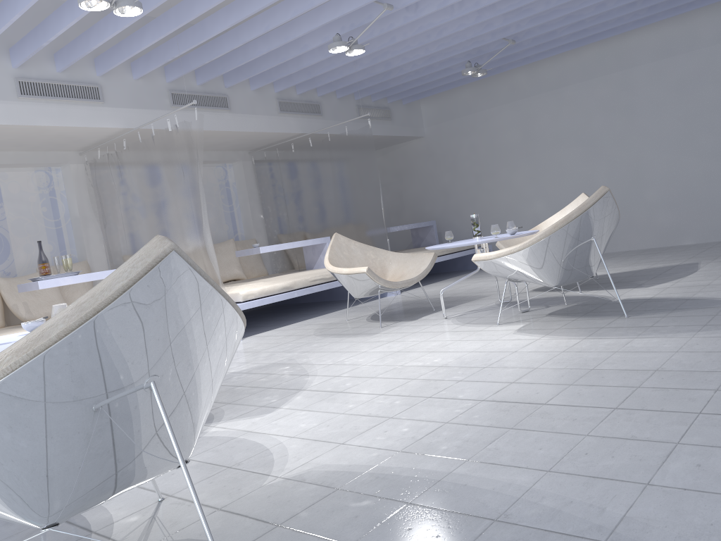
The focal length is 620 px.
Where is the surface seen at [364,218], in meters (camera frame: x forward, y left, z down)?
(6.93, -0.04, -0.57)

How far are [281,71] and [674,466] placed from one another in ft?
18.9

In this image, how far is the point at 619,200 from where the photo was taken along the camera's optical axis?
7.62 metres

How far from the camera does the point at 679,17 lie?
692 centimetres

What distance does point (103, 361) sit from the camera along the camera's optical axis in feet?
3.84

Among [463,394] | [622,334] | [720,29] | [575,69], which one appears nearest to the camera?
[463,394]

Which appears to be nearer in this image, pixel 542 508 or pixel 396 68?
pixel 542 508

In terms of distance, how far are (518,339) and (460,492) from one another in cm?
190

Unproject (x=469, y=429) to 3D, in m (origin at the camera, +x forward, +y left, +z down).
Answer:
(2.09, -0.37, 0.53)

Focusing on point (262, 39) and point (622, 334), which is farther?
point (262, 39)

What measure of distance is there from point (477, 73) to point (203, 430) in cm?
541

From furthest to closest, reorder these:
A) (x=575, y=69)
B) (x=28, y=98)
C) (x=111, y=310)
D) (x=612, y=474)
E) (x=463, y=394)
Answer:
(x=575, y=69) > (x=28, y=98) > (x=463, y=394) > (x=612, y=474) > (x=111, y=310)

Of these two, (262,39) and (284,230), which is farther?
(284,230)

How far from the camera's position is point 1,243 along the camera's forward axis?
5.90 meters

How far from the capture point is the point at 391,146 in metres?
9.70

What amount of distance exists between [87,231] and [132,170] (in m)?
1.07

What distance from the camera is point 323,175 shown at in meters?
7.26

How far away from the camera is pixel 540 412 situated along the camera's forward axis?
214 centimetres

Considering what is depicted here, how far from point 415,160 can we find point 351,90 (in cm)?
207

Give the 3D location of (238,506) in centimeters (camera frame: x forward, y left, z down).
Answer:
(175, 34, 66)

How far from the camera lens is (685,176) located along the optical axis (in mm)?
7117

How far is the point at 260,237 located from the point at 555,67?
4330 millimetres

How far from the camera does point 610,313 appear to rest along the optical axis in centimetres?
375
